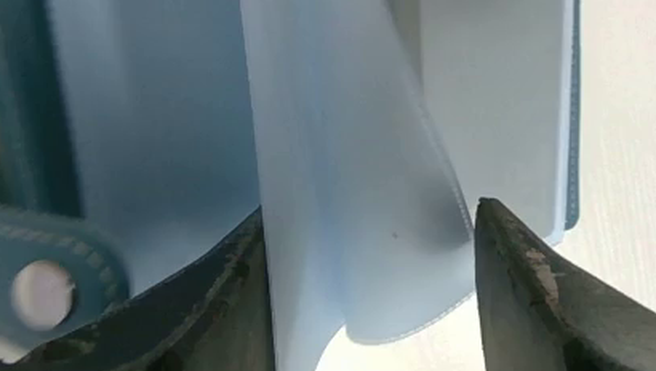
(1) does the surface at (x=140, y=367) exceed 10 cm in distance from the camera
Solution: nope
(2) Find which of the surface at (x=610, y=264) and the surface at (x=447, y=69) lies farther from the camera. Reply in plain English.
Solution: Farther: the surface at (x=610, y=264)
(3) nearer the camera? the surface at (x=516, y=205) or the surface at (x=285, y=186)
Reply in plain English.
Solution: The surface at (x=285, y=186) is closer.
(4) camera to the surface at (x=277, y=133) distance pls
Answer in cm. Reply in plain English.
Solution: 14.2 cm or so.
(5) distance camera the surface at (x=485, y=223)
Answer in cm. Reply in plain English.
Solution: 12.7 cm.
